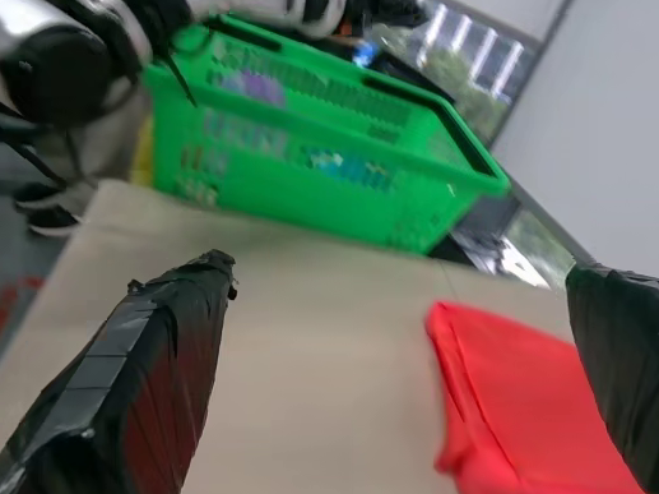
Query: what is the distance from camera to point (106, 24) minus the distance to point (604, 276)
(A) 4.6 in (B) 1.5 in (C) 2.6 in (D) 8.1 in
Result: (D) 8.1 in
Query: Distance of point (604, 276) relative to point (579, 183)?
(A) 4.3 in (B) 37.6 in (C) 8.8 in (D) 18.2 in
Result: (B) 37.6 in
Query: Please report the distance between the lens and point (89, 22).
(A) 20.0 in (B) 11.4 in
Result: (B) 11.4 in
